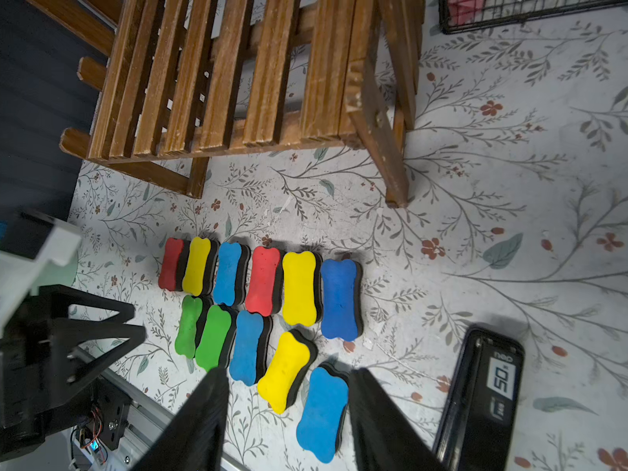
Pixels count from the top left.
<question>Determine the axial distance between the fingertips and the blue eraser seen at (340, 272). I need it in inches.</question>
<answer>Still 6.0 inches.</answer>
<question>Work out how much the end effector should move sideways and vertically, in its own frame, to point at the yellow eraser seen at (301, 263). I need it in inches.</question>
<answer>Shift 0.4 inches to the right and 2.6 inches down.</answer>
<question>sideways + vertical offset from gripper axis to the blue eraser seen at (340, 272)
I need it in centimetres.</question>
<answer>The in-plane displacement from the gripper axis to the blue eraser seen at (340, 272) amounts to 4.6 centimetres to the right and 6.0 centimetres down.</answer>
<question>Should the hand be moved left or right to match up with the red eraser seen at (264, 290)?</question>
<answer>Looks like left.</answer>
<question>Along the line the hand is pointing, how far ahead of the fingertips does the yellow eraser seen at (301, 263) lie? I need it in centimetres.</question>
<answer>Close to 17.5 centimetres.</answer>
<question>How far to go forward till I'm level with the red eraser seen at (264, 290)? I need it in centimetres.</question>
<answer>17.5 centimetres ahead.</answer>
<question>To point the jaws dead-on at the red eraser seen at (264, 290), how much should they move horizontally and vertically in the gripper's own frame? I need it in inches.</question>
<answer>The sideways and vertical offset from the gripper's axis to the red eraser seen at (264, 290) is 1.2 inches to the left and 4.0 inches down.</answer>
